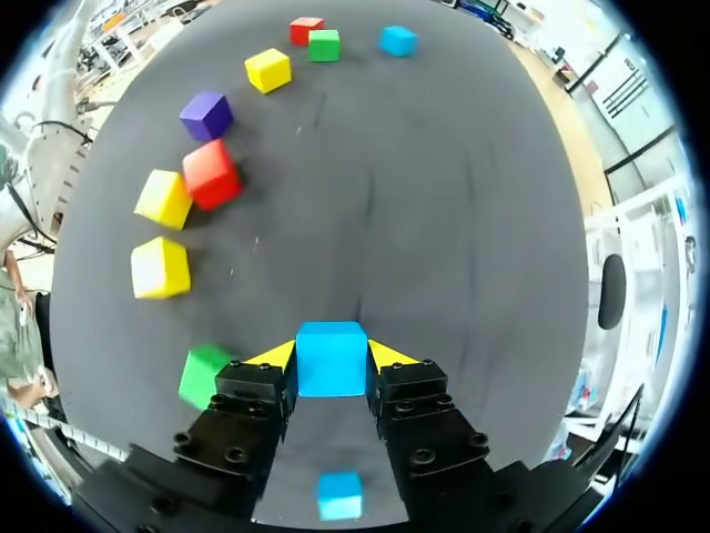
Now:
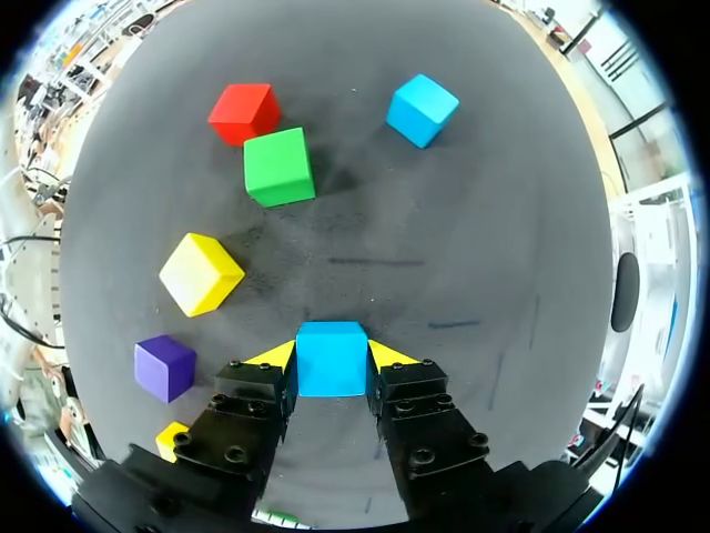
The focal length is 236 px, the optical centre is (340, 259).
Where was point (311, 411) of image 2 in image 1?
[312, 149]
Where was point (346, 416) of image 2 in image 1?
[341, 156]
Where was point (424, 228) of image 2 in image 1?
[397, 79]
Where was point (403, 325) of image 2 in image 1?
[385, 109]
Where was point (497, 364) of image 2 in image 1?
[464, 158]
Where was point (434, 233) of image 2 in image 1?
[403, 82]
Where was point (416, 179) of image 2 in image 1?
[394, 64]
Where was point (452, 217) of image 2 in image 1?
[414, 79]
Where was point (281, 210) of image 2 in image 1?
[319, 63]
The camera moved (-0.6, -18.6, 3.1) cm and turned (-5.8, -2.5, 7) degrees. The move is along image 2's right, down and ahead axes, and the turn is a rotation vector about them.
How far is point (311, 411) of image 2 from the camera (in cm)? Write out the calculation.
Match in image 1: (312, 149)
Lens distortion: too large to triangulate
Depth ≈ 12.0 cm
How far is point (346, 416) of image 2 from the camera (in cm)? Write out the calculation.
Match in image 1: (341, 156)
Lens distortion: too large to triangulate
Depth ≈ 12.0 cm
